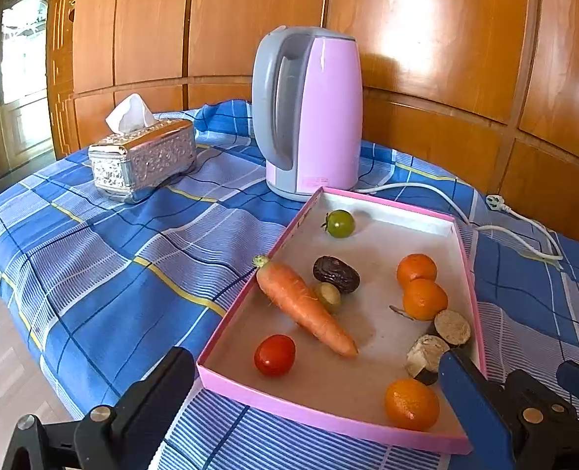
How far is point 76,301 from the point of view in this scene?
0.240 metres

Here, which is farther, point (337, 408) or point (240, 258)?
point (240, 258)

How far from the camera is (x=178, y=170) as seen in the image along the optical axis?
1.621 feet

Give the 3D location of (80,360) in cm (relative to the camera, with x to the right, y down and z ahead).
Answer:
(-17.4, 9.6, 18.9)

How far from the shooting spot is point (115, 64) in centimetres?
76.7

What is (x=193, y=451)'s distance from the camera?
143mm

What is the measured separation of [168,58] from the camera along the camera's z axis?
2.205 feet

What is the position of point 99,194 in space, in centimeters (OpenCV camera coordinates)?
(-32.7, -7.6, 44.6)

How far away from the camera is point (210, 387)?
172 millimetres

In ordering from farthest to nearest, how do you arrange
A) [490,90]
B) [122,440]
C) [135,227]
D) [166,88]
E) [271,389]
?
[166,88] > [490,90] > [135,227] > [271,389] > [122,440]

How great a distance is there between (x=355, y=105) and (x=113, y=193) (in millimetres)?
387

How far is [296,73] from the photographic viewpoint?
0.330 metres

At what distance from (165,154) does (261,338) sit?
36.2 centimetres

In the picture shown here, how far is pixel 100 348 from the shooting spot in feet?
0.653

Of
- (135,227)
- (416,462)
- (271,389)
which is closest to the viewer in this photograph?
(416,462)

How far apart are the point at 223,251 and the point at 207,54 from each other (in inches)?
22.74

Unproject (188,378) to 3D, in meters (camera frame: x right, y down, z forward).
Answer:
(-0.038, 0.051, 0.097)

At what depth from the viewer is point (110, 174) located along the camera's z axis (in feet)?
1.320

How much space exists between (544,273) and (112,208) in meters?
0.630

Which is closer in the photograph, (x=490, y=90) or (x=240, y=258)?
(x=240, y=258)

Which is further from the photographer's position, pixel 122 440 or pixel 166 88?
pixel 166 88

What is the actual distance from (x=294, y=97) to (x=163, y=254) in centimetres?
23.5

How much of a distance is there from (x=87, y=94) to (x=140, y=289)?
3.631 ft
